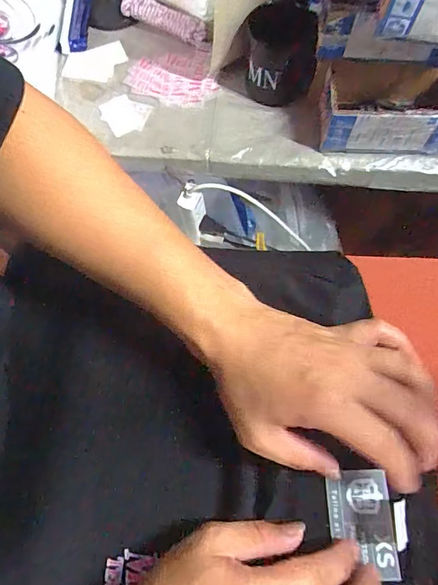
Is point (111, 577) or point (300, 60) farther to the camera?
point (300, 60)

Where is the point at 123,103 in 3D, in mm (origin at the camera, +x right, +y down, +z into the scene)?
(-136, -269, 591)

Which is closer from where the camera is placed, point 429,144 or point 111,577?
point 111,577

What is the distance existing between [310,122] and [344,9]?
5.67 inches

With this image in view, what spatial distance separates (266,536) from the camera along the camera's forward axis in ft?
0.916

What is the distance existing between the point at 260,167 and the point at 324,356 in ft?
1.163

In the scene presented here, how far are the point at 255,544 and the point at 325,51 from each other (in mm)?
487

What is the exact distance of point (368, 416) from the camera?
0.250m

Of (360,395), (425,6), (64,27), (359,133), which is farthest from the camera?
(64,27)

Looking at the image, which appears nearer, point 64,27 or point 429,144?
point 429,144

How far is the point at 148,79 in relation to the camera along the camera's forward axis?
0.592 meters

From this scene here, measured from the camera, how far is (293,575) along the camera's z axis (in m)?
0.253

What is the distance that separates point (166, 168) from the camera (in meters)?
0.580

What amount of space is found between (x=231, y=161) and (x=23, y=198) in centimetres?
34.6

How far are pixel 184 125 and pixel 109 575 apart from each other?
0.493m

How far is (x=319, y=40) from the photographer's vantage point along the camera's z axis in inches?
18.20

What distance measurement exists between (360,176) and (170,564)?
18.59 inches

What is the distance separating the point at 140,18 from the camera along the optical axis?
610 millimetres

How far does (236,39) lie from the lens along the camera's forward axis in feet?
1.698

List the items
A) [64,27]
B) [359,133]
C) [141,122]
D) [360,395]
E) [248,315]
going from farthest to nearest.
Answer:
[64,27] → [141,122] → [359,133] → [248,315] → [360,395]

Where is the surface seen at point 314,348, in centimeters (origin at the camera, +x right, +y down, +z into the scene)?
(5.9, 3.4, 26.6)

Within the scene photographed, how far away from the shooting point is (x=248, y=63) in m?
0.529

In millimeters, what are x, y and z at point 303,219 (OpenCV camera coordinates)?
(148, -129, 749)
